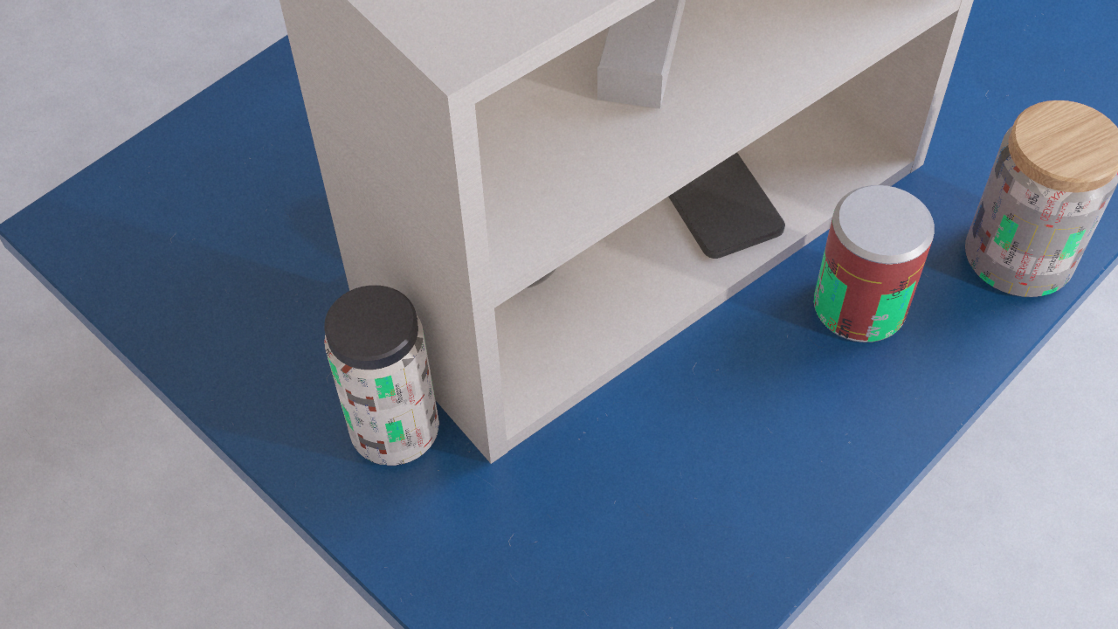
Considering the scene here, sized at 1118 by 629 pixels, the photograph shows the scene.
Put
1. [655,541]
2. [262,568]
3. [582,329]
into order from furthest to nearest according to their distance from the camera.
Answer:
[262,568]
[582,329]
[655,541]

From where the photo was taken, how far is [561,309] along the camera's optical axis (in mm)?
1066

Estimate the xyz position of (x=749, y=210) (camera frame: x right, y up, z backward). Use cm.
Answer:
(15.7, 8.5, -111.0)

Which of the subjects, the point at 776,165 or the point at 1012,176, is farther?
the point at 776,165

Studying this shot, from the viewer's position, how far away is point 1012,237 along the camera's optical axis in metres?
1.033

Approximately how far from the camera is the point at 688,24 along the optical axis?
3.229 feet

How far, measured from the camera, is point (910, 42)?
3.523 ft

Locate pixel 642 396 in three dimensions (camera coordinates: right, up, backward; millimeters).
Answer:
(64, -63, -1038)

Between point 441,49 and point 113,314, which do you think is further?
point 113,314

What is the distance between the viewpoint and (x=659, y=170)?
904mm

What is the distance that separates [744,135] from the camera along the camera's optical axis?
3.034 ft

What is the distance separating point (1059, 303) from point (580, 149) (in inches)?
17.01

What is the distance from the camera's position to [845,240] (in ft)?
3.231

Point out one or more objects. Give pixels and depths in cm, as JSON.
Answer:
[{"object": "jar", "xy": [382, 374], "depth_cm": 90.2}]

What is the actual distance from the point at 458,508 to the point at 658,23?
1.230 ft

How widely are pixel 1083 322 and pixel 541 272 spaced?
1.206 metres

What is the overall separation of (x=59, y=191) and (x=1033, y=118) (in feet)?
2.626

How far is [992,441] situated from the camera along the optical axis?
1.730 m
